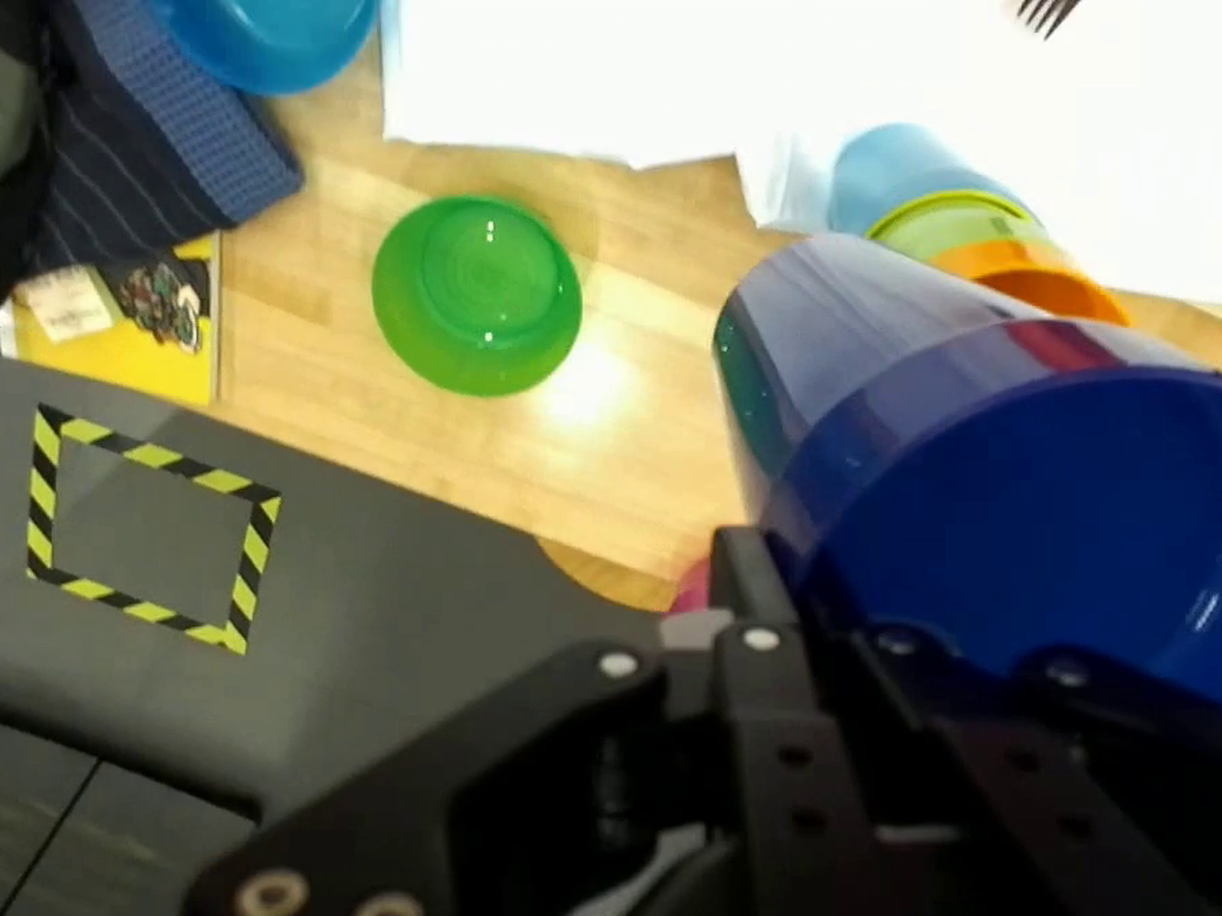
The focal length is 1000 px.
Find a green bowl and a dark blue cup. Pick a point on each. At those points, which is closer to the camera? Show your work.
Green bowl: pixel (478, 295), depth ≈ 60.4 cm
Dark blue cup: pixel (1088, 534), depth ≈ 19.5 cm
Comparison: 19.5 < 60.4
Answer: dark blue cup
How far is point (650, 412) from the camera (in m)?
0.637
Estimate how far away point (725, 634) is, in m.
0.128
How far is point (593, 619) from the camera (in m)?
2.078
